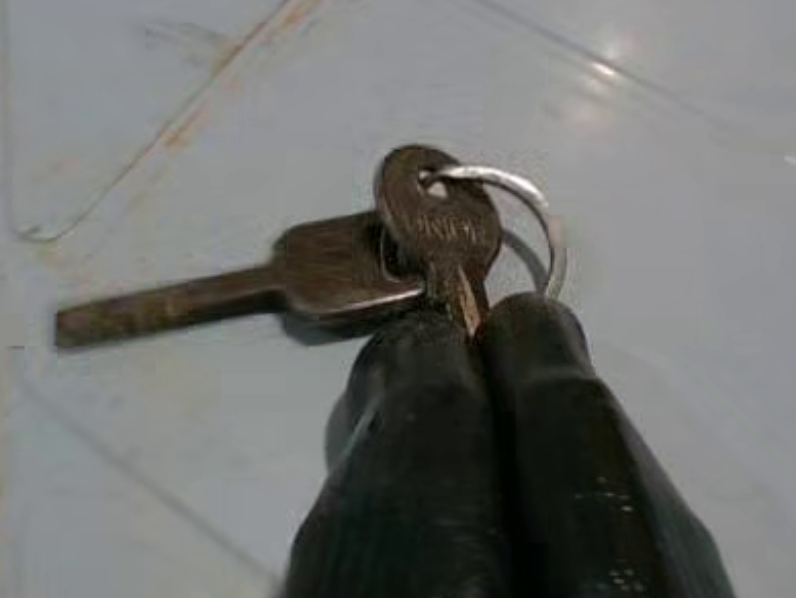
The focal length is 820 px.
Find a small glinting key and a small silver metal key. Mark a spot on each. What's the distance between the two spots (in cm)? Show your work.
Small glinting key: pixel (328, 273), depth ≈ 11.3 cm
Small silver metal key: pixel (443, 226), depth ≈ 12.3 cm
Gap across the image ≈ 1.8 cm
Depth gap = 12.3 − 11.3 = 1.0 cm
Straight-line distance = √(gap across the image² + depth gap²) = √(1.8² + 1.0²) = 2.1 cm
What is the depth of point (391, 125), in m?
0.136
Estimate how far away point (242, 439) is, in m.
0.101
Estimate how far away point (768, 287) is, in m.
0.126
